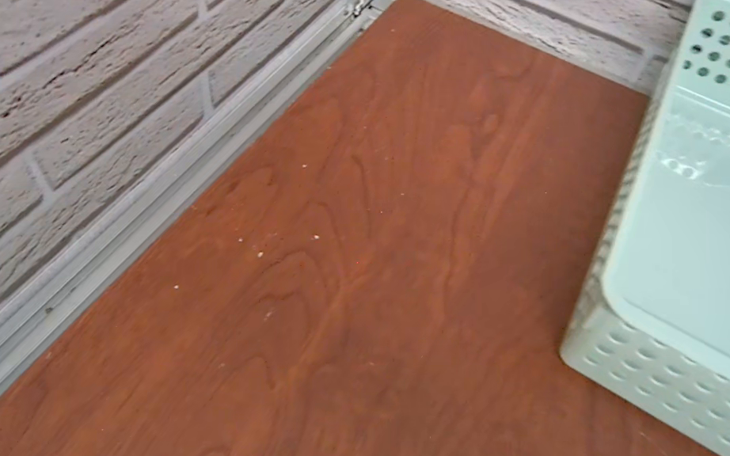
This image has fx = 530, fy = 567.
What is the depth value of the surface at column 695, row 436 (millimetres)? It's roughly 317 millimetres from the lens.
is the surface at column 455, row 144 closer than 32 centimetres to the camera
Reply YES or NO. NO
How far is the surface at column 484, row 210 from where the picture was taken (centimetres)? Close to 40 centimetres.
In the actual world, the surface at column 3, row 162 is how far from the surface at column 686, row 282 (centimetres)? Looks like 44 centimetres.
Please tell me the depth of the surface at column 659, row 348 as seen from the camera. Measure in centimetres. Roughly 28 centimetres.
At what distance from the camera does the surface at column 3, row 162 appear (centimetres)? Looks like 30 centimetres.
